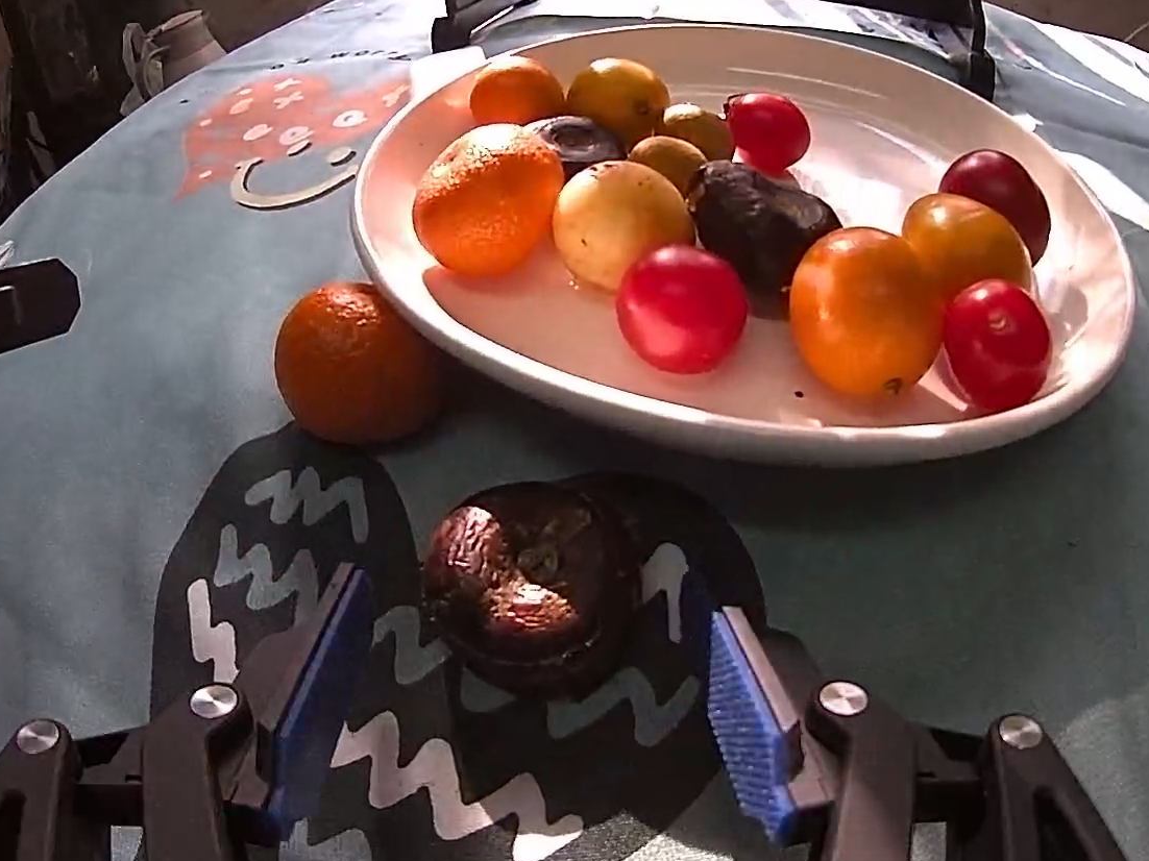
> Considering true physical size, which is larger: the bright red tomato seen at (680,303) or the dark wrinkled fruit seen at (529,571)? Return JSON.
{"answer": "dark wrinkled fruit"}
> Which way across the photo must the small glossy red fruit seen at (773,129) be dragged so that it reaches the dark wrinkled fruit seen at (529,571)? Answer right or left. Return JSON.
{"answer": "left"}
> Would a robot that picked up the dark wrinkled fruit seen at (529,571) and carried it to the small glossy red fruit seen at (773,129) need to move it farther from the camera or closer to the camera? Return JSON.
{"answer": "farther"}
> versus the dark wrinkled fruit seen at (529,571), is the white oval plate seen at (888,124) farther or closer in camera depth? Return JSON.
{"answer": "farther"}
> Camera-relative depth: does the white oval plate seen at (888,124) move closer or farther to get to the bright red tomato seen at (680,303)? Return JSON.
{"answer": "closer"}
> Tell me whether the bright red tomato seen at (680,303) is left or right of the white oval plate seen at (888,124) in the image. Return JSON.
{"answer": "left"}
